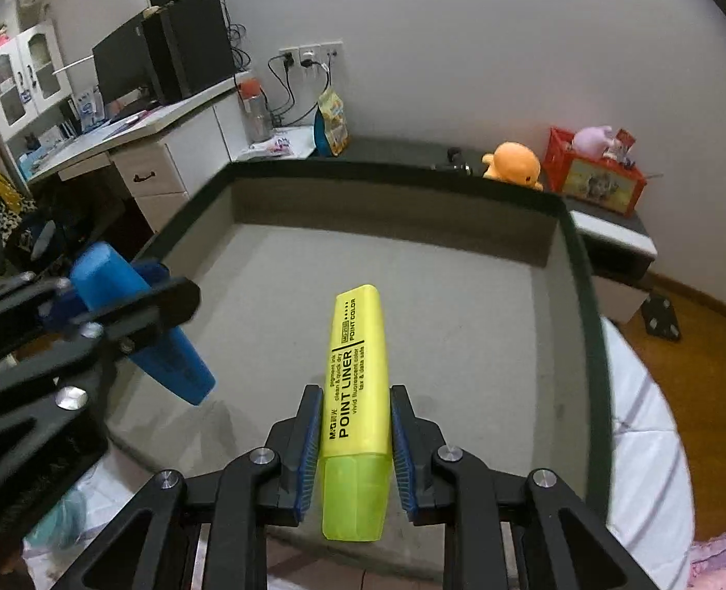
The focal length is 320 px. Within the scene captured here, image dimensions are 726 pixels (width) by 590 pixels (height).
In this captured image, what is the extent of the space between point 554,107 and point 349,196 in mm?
1026

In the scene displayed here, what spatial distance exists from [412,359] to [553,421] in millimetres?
89

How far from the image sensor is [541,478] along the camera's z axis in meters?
0.059

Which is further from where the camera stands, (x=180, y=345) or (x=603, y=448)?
(x=180, y=345)

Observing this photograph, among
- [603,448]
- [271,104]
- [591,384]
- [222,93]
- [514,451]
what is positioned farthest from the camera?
[271,104]

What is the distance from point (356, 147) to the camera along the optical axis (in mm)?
1049

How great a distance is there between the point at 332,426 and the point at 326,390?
0.049 feet

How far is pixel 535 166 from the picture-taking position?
0.756 m

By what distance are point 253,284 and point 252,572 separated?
0.668 feet

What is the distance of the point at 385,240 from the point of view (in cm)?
24.5

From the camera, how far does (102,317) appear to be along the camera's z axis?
7.1cm

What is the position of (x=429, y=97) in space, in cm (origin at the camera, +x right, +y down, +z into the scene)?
(23.2, -68.2, 92.8)

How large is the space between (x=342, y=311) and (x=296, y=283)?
3.87 inches

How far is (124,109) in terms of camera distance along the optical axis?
1014 millimetres

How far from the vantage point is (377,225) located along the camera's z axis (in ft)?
0.820

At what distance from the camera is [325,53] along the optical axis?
878 mm

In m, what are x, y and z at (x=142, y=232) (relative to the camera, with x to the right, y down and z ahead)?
(-1.312, -0.401, 1.558)

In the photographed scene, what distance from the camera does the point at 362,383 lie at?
0.105 meters

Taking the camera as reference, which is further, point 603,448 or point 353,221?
point 353,221

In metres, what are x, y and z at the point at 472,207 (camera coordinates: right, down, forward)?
(0.081, -0.065, 0.221)

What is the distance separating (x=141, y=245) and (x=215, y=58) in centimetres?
113.7

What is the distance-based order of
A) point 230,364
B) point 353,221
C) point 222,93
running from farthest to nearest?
point 222,93 > point 353,221 > point 230,364

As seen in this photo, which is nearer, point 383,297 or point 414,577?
point 414,577
